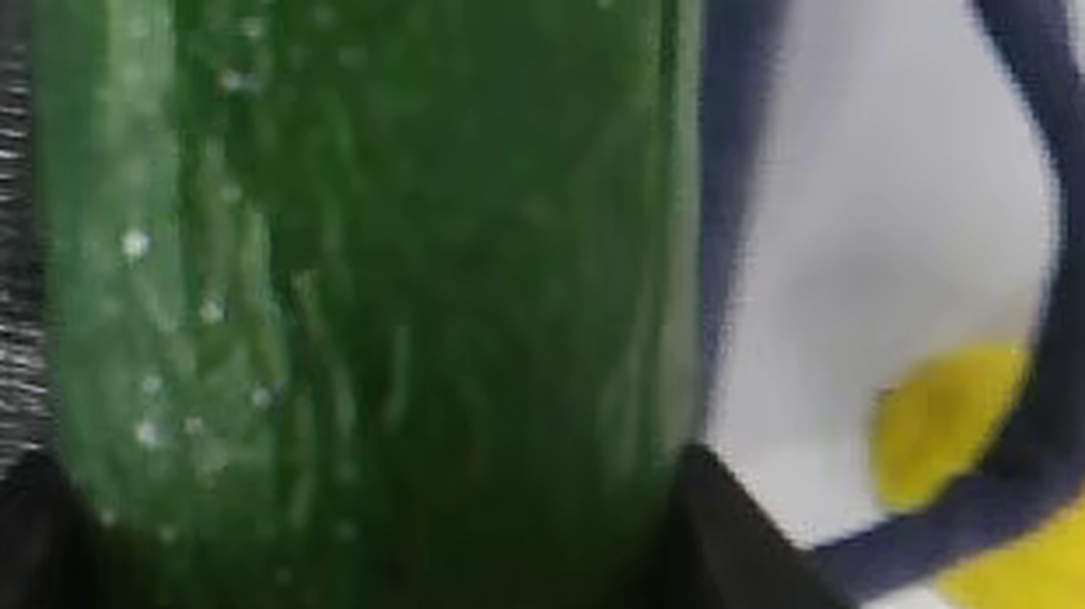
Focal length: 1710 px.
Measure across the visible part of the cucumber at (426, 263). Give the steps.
Actual size ≈ 3.8 cm
Edges: (48, 279), (695, 253)
Size in pixels = √((695 - 48)² + (279 - 253)²) = 648 px
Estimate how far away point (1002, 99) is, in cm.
32.2
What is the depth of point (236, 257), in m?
0.09
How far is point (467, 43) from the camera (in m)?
0.09
